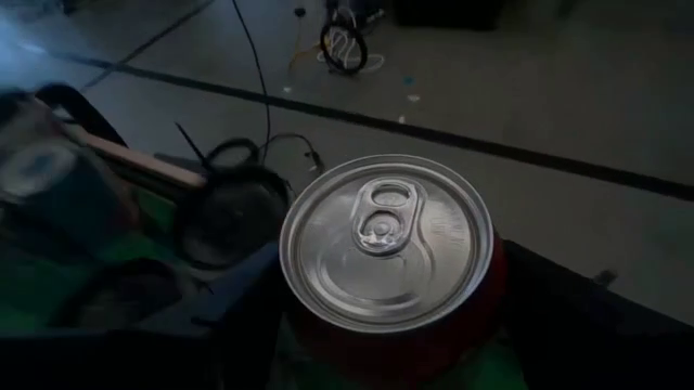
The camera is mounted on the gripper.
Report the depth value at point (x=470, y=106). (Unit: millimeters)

It's about 1659 millimeters away.

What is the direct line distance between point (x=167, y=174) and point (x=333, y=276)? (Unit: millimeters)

The distance is about 370 millimeters.

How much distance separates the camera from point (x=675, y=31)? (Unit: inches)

Somewhere near 68.2 inches.

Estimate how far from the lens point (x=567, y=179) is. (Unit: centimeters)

Maybe 131.0 centimeters.

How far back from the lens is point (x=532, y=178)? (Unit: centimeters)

About 134.1 centimeters from the camera.

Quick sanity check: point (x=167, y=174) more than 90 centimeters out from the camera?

No

